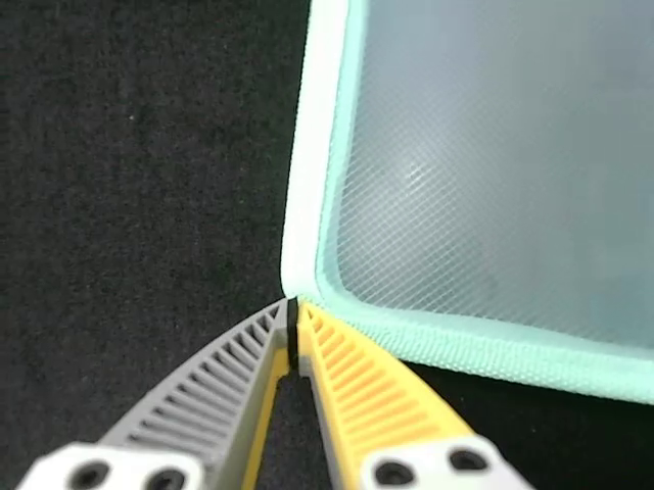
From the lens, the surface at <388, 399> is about 9.3 centimeters away.
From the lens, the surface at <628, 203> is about 15.1 centimeters away.
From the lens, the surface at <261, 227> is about 18.0 centimeters away.
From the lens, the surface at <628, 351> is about 14.6 centimeters away.
